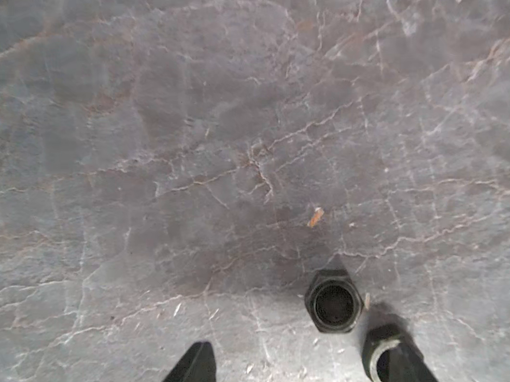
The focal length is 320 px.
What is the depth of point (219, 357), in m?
0.137
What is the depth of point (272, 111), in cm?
13.8
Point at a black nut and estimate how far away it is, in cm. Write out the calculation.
Pixel: (332, 298)
Opposite edges: (309, 314), (355, 288)
Apparent size = √((355 − 309)² + (314 − 288)²) = 53 px
Real size ≈ 2.0 cm
Distance = focal length × real size / apparent size = 320 × 2.0 / 53 = 12.1 cm
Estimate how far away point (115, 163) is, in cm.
14.0
